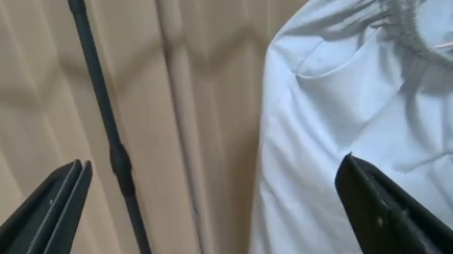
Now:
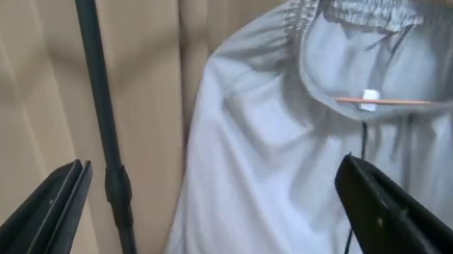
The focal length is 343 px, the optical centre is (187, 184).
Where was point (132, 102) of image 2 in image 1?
[132, 103]
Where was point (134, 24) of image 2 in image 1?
[127, 39]
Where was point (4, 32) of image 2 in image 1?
[27, 55]
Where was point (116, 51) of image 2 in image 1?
[114, 62]
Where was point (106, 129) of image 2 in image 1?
[104, 111]
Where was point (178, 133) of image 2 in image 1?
[172, 125]
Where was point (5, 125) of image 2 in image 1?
[31, 129]
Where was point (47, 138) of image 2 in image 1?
[64, 138]
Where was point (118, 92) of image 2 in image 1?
[119, 96]
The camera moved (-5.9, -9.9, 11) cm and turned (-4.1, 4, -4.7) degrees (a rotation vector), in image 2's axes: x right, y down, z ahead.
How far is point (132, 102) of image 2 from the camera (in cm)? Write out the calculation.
In image 1: (132, 103)
Lens distortion: small
Corrected for the turn = (132, 103) rotated by (4.1, -4, 4.7) degrees = (114, 70)
Disparity in y = 70 - 102 = -32 px
Pixels from centre = 70 - 184 = -114 px
Depth = (focal length × move down - pixels from centre × move ahead) / disparity = (343 × (-9.9) - (-114) × 11) / (-32) = (-3395.7 - (-1254)) / (-32) = -2141.7 / (-32) = 66.9 cm
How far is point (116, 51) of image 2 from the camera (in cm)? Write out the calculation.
In image 1: (114, 62)
Lens distortion: small
Corrected for the turn = (114, 62) rotated by (4.1, -4, 4.7) degrees = (98, 24)
Disparity in y = 24 - 51 = -27 px
Pixels from centre = 24 - 184 = -160 px
Depth = (focal length × move down - pixels from centre × move ahead) / disparity = (343 × (-9.9) - (-160) × 11) / (-27) = (-3395.7 - (-1760)) / (-27) = -1635.7 / (-27) = 60.6 cm
